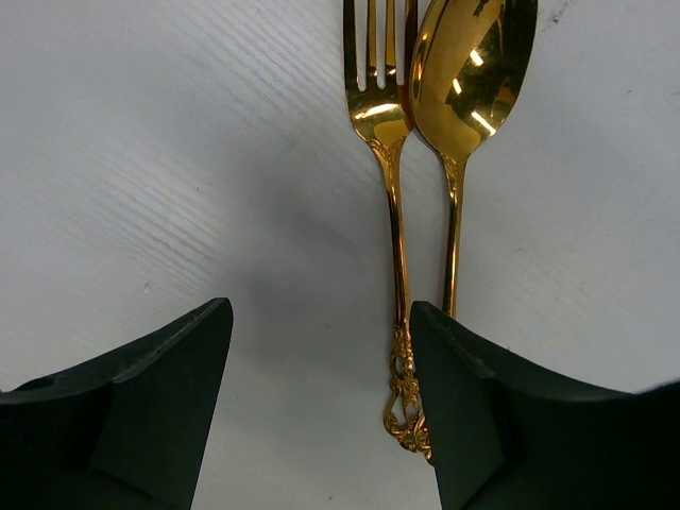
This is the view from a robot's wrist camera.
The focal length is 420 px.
Can you confirm whether the gripper is to the right of the spoon @ (473,47)? -> No.
Would the gold fork @ (380,116) be to the left of the fingers in this picture? -> No.
